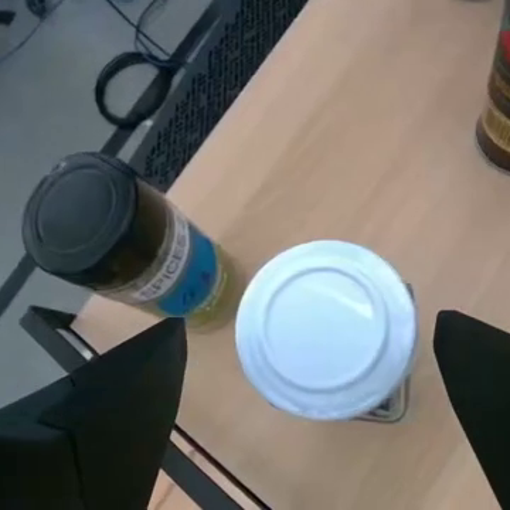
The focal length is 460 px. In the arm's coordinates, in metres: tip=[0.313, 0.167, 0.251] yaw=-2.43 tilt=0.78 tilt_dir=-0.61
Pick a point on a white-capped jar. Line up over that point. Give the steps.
White-capped jar: at (327, 329)
Where the gripper would land: (314, 342)
Gap right in the picture ≈ 0.003 m
Gap up in the picture ≈ 0.002 m
Picture right, in the arm's axes = (cos(yaw), sin(yaw)) = (cos(-2.43), sin(-2.43)) = (-0.757, -0.653)
Picture up, in the arm's axes = (-sin(yaw), cos(yaw)) = (0.653, -0.757)
Move = gap right × picture right + gap up × picture up = 0.003 × (-0.757, -0.653) + 0.002 × (0.653, -0.757) = (-0.001, -0.003) m
New position = tip + move = (0.313, 0.167) + (-0.001, -0.003) = (0.312, 0.164) m
Length of the move = √((-0.001)² + (-0.003)²) = 0.003 m
Lined up to begin with (within 0.02 m)? 0.003 < 0.02, so yes
